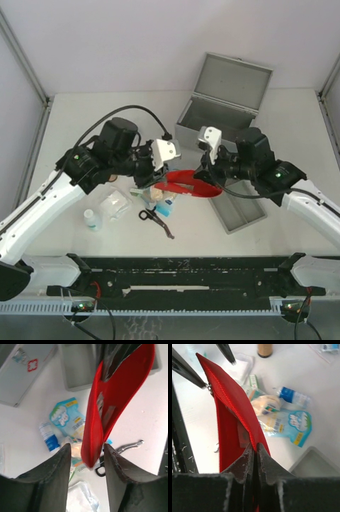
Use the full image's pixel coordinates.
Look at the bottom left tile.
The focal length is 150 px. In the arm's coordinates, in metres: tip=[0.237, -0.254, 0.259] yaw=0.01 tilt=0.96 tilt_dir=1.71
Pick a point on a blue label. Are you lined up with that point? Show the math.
Blue label: at (48, 436)
Where the gripper would land if lowered vertically: (87, 446)
Offset right in the picture ≈ -0.144 m
Offset up in the picture ≈ 0.013 m
Picture right, in the arm's axes = (cos(yaw), sin(yaw)) = (cos(0.01), sin(0.01)) = (1.000, 0.010)
Picture up, in the arm's axes = (-sin(yaw), cos(yaw)) = (-0.010, 1.000)
Move = offset right * picture right + offset up * picture up = -0.144 * (1.000, 0.010) + 0.013 * (-0.010, 1.000) = (-0.144, 0.012) m
Target = tip + move = (0.237, -0.254) + (-0.144, 0.012) = (0.093, -0.242) m
Length of the move = sqrt((-0.144)^2 + 0.012^2) = 0.144 m
Lined up (within 0.02 m)? 0.144 >= 0.02, so no
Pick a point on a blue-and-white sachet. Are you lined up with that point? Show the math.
Blue-and-white sachet: at (66, 415)
Where the gripper would land if lowered vertically: (87, 446)
Offset right in the picture ≈ -0.099 m
Offset up in the picture ≈ 0.066 m
Picture right, in the arm's axes = (cos(yaw), sin(yaw)) = (cos(0.01), sin(0.01)) = (1.000, 0.010)
Picture up, in the arm's axes = (-sin(yaw), cos(yaw)) = (-0.010, 1.000)
Move = offset right * picture right + offset up * picture up = -0.099 * (1.000, 0.010) + 0.066 * (-0.010, 1.000) = (-0.100, 0.065) m
Target = tip + move = (0.237, -0.254) + (-0.100, 0.065) = (0.137, -0.189) m
Length of the move = sqrt((-0.100)^2 + 0.065^2) = 0.119 m
Lined up (within 0.02 m)? 0.119 >= 0.02, so no
